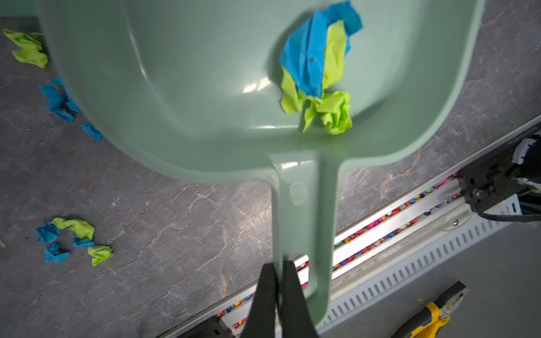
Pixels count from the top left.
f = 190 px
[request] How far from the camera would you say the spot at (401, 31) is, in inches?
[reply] The spot at (401, 31) sits about 3.6 inches away.
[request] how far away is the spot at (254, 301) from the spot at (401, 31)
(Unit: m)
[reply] approx 0.130 metres
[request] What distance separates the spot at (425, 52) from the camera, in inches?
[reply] It's about 3.5 inches away.
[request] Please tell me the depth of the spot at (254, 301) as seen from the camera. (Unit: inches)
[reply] It's roughly 2.8 inches from the lens.
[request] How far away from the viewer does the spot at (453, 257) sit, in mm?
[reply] Roughly 301 millimetres from the viewpoint.
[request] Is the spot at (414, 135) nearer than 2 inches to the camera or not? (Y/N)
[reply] N
